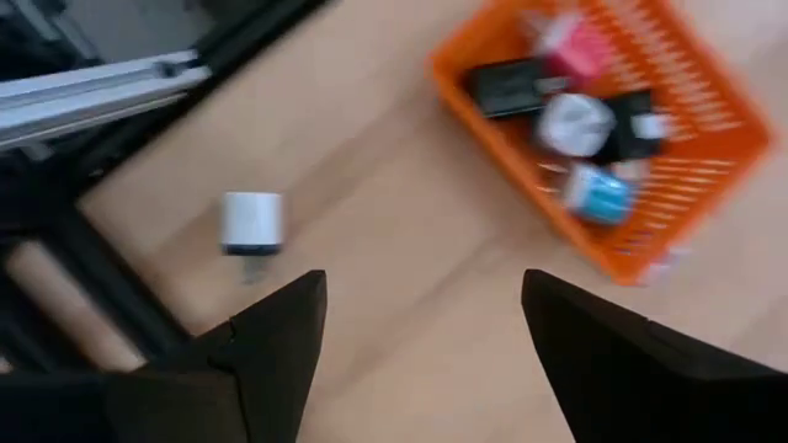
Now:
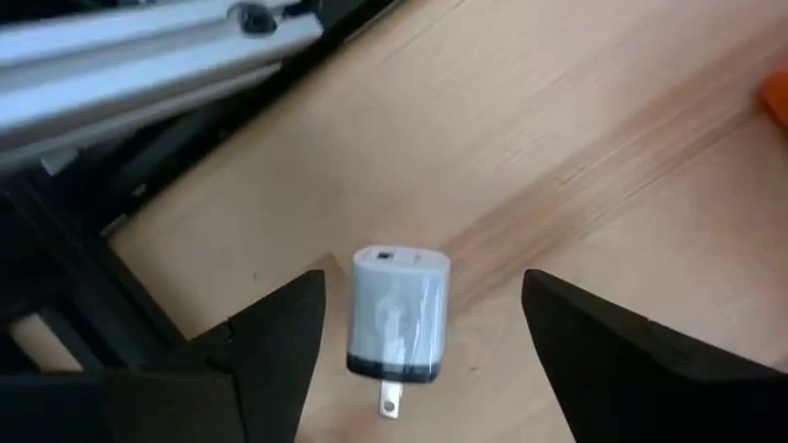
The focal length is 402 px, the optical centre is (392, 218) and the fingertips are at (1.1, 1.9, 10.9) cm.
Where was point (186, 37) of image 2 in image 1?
[124, 79]
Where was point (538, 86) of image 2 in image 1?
[327, 103]
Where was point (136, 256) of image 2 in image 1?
[97, 208]
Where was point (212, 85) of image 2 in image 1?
[142, 104]
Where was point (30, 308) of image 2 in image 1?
[22, 237]
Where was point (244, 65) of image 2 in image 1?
[163, 92]
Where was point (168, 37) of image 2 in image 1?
[112, 79]
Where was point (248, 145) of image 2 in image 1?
[163, 144]
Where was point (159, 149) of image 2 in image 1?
[109, 147]
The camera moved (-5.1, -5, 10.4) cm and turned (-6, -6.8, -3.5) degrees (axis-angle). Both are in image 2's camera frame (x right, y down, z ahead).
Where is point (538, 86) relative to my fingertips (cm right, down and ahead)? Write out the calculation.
Match in image 1: (327, 103)
Lens distortion: small
Without the rotation = (327, 103) rotated by (6, 6.8, 3.5) degrees = (382, 55)
Parallax in x = 382 - 538 = -156 px
Pixels from centre = 382 - 392 = -10 px
Depth = (focal length * move right - pixels from centre * move ahead) / parallax = (402 * (-5.1) - (-10) * 10.4) / (-156) = (-2050.2 - (-104)) / (-156) = -1946.2 / (-156) = 12.5 cm
Right of the camera = (x - centre x) * depth / focal length = (538 - 392) * 12.5 / 402 = 4.5 cm
Down from the camera = (y - centre y) * depth / focal length = (86 - 218) * 12.5 / 402 = -4.1 cm
Offset = (right, down, depth) - fingertips = (4.5, -4.1, 12.5) - (1.1, 1.9, 10.9) = (3.4, -6.0, 1.6) cm
Between the fingers? no
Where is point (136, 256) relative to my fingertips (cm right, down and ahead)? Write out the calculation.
Match in image 1: (97, 208)
Lens distortion: small
Without the rotation = (97, 208) rotated by (6, 6.8, 3.5) degrees = (165, 152)
Parallax in y = 152 - 256 = -104 px
Pixels from centre = 152 - 218 = -66 px
Depth = (focal length * move down - pixels from centre * move ahead) / parallax = (402 * (-5) - (-66) * 10.4) / (-104) = (-2010 - (-686.4)) / (-104) = -1323.6 / (-104) = 12.7 cm
Right of the camera = (x - centre x) * depth / focal length = (136 - 392) * 12.7 / 402 = -8.1 cm
Down from the camera = (y - centre y) * depth / focal length = (256 - 218) * 12.7 / 402 = 1.2 cm
Offset = (right, down, depth) - fingertips = (-8.1, 1.2, 12.7) - (1.1, 1.9, 10.9) = (-9.2, -0.7, 1.8) cm
Between the fingers? no
